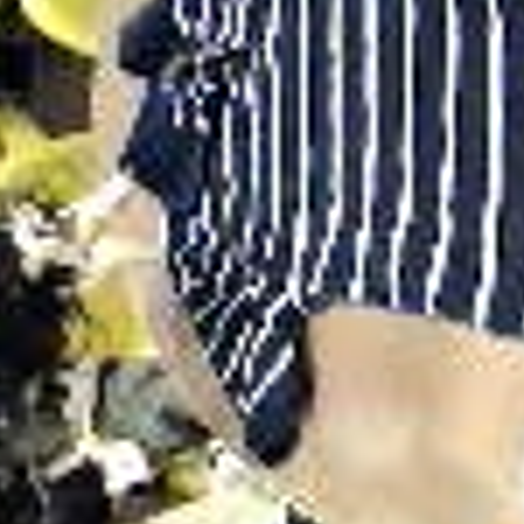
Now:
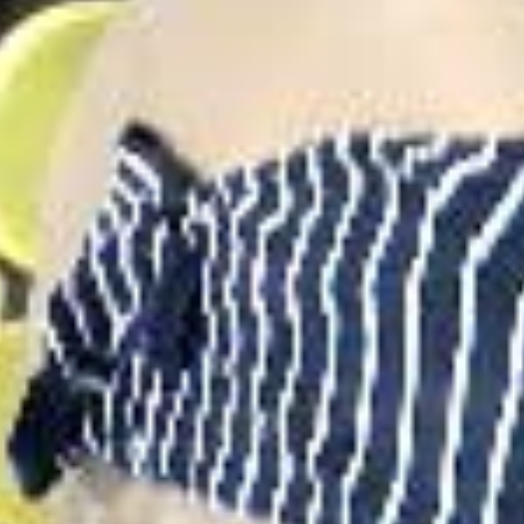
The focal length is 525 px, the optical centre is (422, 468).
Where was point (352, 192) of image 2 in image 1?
out of view
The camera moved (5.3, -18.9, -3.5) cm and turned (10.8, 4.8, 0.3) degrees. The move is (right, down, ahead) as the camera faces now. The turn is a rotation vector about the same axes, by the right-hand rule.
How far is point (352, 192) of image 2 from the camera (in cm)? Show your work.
Match in image 1: out of view, so can't triangulate
Depth ≈ 26.8 cm
